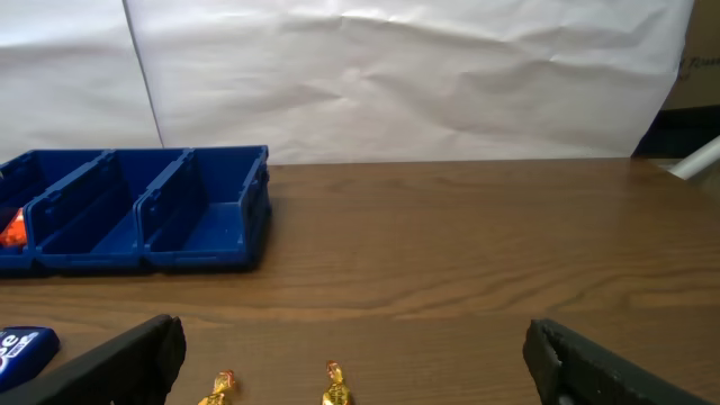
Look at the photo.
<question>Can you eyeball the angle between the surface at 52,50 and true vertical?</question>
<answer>~1 deg</answer>
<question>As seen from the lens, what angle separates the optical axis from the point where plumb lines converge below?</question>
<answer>~61 deg</answer>
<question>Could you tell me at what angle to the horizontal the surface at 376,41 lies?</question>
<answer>~90 deg</answer>
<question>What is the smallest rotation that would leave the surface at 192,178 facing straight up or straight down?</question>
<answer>~90 deg</answer>
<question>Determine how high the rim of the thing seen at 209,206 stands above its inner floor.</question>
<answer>~0.079 m</answer>
